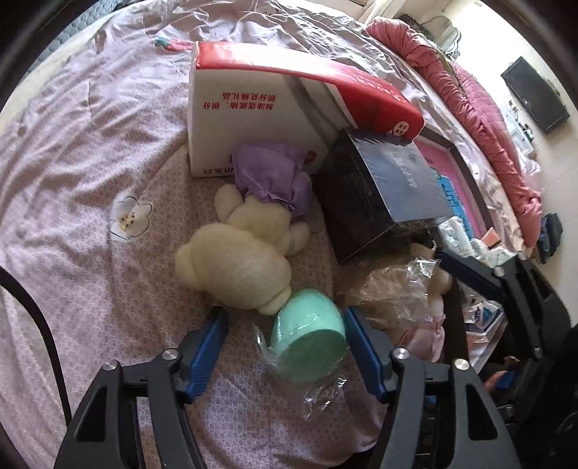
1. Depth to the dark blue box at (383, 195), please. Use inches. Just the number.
4.3
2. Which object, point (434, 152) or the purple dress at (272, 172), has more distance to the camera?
point (434, 152)
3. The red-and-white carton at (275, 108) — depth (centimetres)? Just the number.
10.2
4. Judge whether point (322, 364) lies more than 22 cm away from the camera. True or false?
False
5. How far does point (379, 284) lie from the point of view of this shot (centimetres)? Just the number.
11.9
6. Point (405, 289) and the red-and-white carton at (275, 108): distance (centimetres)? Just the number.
12.3
